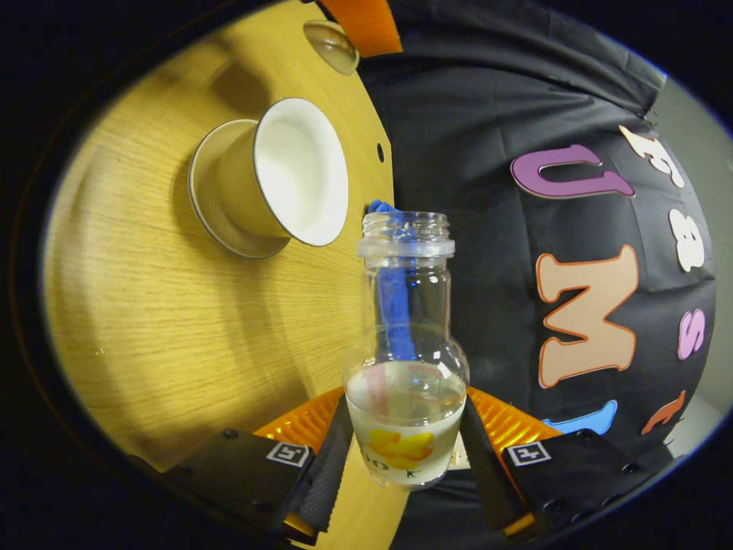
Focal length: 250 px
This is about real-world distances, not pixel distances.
What's the as-the-crow-flies distance from the spot at (348, 310) to the spot at (395, 377)? 21.8 cm
What's the as-the-crow-flies distance from the spot at (236, 337) to the spot at (235, 401)? 5.0 cm
What's the as-the-crow-flies distance from the spot at (517, 428) to the spot at (412, 341)? 7.1 cm
What's the distance to the spot at (517, 428) from the camera position? 7.3 cm
